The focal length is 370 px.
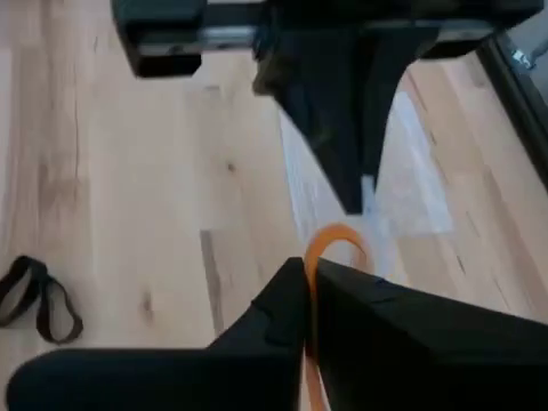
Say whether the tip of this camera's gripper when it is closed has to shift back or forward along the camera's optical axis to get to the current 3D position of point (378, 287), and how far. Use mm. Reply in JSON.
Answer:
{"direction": "back", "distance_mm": 31}

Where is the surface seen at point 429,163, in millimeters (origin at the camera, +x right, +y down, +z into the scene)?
(160, -43, 383)

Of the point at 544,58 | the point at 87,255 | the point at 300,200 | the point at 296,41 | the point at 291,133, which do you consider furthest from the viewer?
the point at 544,58

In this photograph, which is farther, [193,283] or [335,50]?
[193,283]

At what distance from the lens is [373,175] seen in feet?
0.53

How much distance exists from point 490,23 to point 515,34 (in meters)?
1.74

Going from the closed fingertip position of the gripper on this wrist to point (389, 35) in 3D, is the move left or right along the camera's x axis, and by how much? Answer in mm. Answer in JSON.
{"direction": "right", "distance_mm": 39}

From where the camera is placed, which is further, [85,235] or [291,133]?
[291,133]

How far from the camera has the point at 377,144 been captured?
0.16 metres

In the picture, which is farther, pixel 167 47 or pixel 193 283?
pixel 193 283

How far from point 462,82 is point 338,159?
356 mm

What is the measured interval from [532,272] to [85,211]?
1.363 feet

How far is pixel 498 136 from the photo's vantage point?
40.8 cm

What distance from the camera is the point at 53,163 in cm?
32.9

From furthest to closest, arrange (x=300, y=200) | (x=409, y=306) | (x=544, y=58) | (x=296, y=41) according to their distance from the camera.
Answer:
1. (x=544, y=58)
2. (x=300, y=200)
3. (x=296, y=41)
4. (x=409, y=306)

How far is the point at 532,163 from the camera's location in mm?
400

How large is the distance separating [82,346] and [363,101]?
0.879 feet

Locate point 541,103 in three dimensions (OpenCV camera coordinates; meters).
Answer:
(0.296, -0.113, 0.411)

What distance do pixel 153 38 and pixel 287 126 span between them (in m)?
0.24

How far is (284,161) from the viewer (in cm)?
36.1

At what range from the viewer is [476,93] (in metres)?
0.43

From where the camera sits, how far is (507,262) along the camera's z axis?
0.35 metres

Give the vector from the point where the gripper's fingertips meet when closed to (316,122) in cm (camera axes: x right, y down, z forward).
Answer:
(1.0, -5.5, 5.3)

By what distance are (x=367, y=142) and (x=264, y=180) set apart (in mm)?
198

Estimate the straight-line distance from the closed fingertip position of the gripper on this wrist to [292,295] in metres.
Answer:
0.03

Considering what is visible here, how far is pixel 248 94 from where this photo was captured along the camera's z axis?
0.39 m

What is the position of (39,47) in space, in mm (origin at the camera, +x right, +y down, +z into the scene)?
(-243, -164, 374)
